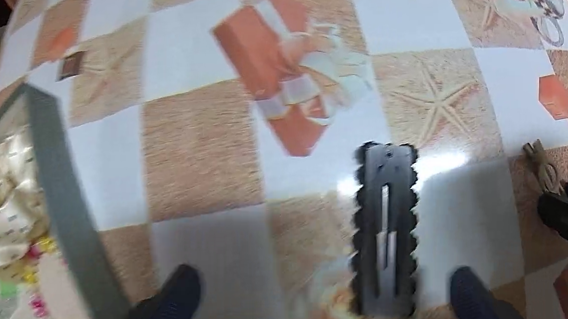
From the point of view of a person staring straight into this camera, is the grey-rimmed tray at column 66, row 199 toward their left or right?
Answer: right
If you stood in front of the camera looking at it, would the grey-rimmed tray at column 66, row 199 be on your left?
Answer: no
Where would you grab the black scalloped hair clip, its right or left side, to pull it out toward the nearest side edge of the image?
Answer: right
